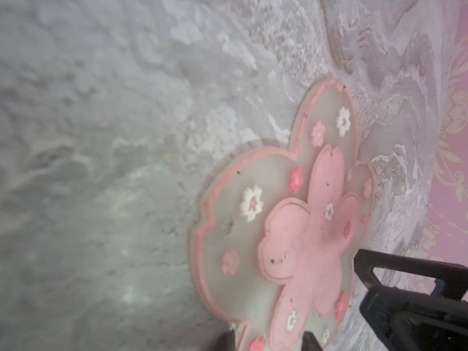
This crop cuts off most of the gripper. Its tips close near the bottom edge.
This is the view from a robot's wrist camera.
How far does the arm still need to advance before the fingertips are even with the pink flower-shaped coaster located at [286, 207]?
approx. 1.4 in
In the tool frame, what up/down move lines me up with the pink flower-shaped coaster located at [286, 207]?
up 1.5 in
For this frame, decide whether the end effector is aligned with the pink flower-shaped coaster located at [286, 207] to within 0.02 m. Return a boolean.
false
